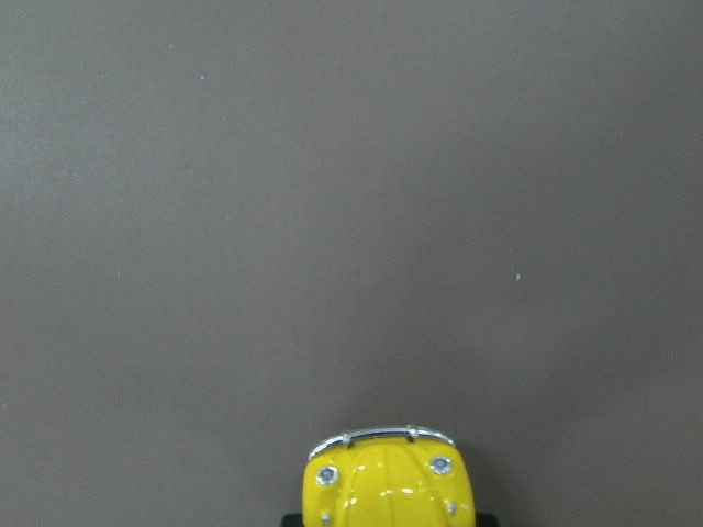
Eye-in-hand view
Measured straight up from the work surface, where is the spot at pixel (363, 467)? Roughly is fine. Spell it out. four centimetres
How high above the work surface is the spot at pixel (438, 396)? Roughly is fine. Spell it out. zero centimetres
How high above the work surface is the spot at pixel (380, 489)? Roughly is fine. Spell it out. four centimetres
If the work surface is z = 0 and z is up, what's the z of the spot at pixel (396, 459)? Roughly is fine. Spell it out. four centimetres
